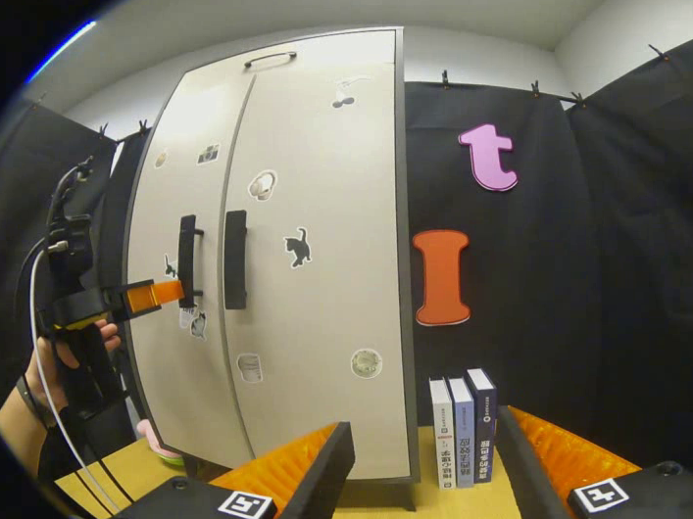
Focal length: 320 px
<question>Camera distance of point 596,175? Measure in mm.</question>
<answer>811 millimeters.</answer>
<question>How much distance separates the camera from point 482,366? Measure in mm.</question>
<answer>856 millimeters.</answer>
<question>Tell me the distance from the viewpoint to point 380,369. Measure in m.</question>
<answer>0.43 meters.</answer>
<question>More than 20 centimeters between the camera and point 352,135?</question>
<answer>Yes.</answer>
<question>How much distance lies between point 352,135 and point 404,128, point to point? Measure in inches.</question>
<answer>3 inches.</answer>
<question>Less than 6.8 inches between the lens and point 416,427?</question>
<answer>No.</answer>
